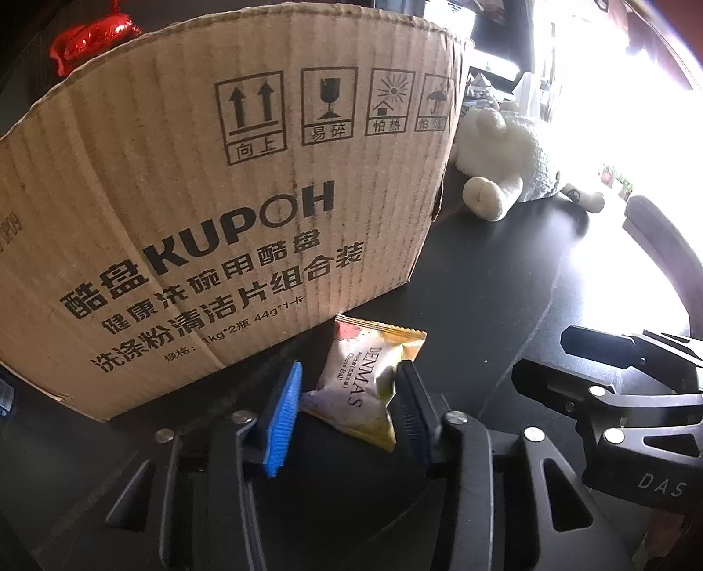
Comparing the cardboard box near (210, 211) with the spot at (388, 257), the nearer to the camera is the cardboard box near (210, 211).
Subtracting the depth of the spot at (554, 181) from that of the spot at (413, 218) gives -12.7 cm.
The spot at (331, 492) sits 10.4 cm from the camera.
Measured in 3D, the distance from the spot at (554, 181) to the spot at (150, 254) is 40.1 cm.
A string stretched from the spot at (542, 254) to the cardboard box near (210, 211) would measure 27.7 cm.
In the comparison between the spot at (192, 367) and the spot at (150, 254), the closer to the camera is the spot at (150, 254).
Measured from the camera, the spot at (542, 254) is 21.6 cm away.
